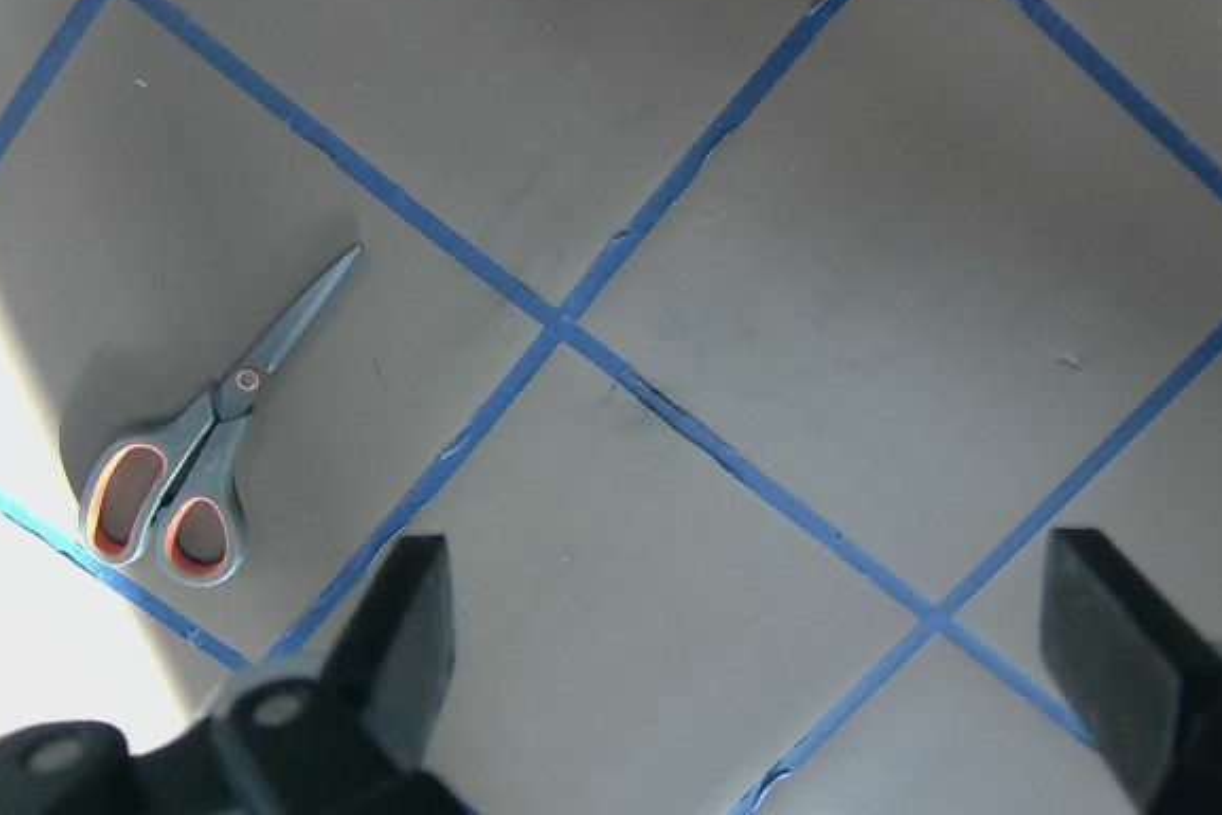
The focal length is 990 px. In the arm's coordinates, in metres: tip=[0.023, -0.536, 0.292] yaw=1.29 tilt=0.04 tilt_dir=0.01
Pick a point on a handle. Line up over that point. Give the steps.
Handle: at (138, 466)
Spot straight below the gripper: (709, 235)
Offset right in the image ≈ -0.266 m
Offset up in the image ≈ -0.103 m
Image right, in the arm's axes = (cos(yaw), sin(yaw)) = (cos(1.29), sin(1.29)) = (0.277, 0.961)
Image up, in the arm's axes = (-sin(yaw), cos(yaw)) = (-0.961, 0.277)
Move = offset right × image right + offset up × image up = -0.266 × (0.277, 0.961) + (-0.103) × (-0.961, 0.277) = (0.025, -0.284) m
New position = tip + move = (0.023, -0.536) + (0.025, -0.284) = (0.048, -0.820) m
Length of the move = √(0.025² + (-0.284)²) = 0.285 m
Lined up already (within 0.02 m)? 0.285 ≥ 0.02, so no
